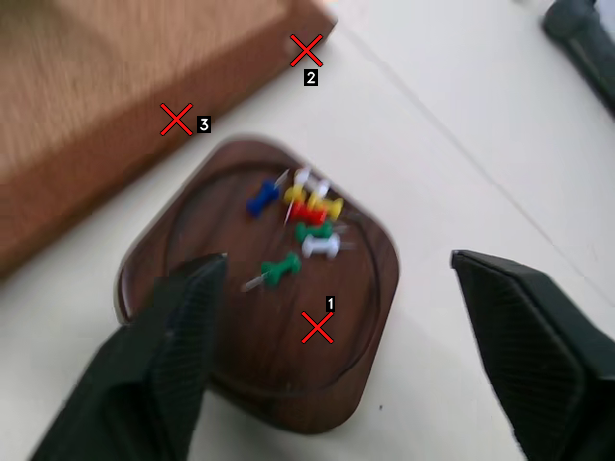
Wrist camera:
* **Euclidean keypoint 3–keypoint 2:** 3.4 in
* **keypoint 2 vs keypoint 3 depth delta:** 2.1 in
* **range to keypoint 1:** 5.4 in
